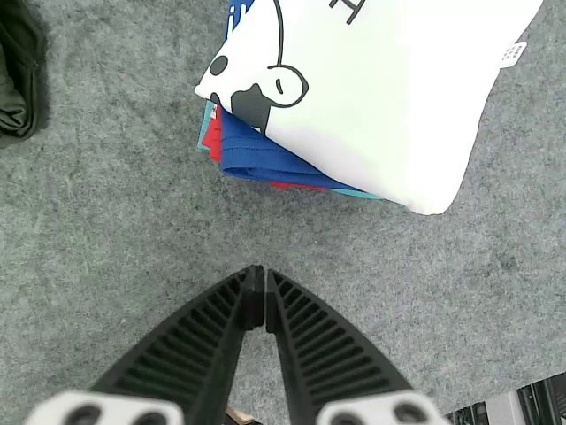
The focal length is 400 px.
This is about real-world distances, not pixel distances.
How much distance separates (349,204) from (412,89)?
99 mm

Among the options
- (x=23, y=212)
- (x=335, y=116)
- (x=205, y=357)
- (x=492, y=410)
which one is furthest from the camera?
(x=492, y=410)

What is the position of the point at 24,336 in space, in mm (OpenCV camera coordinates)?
(-168, 77, 250)

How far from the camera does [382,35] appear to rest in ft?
0.720

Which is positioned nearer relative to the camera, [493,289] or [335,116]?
[335,116]

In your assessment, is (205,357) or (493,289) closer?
(205,357)

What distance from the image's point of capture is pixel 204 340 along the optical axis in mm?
96

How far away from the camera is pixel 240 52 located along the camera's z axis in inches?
8.05

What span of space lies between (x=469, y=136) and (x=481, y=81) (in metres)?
0.032

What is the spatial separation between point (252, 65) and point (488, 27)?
0.129 m

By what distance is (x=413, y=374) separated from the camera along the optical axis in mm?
302

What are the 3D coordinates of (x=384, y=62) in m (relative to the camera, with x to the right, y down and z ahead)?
(0.049, -0.080, 0.213)

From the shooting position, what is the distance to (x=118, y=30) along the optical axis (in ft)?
0.818

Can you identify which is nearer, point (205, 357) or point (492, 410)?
point (205, 357)

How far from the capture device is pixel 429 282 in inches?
11.80

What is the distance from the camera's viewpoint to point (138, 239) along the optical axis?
259mm

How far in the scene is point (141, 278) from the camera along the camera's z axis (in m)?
0.261

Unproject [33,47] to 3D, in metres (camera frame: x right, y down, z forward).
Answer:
(-0.156, -0.100, 0.240)

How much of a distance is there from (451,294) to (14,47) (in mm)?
336

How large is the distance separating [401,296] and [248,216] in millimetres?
128

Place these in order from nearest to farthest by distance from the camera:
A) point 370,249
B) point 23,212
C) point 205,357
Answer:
point 205,357, point 23,212, point 370,249

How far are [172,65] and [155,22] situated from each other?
2.8 cm

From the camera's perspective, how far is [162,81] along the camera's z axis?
0.256m
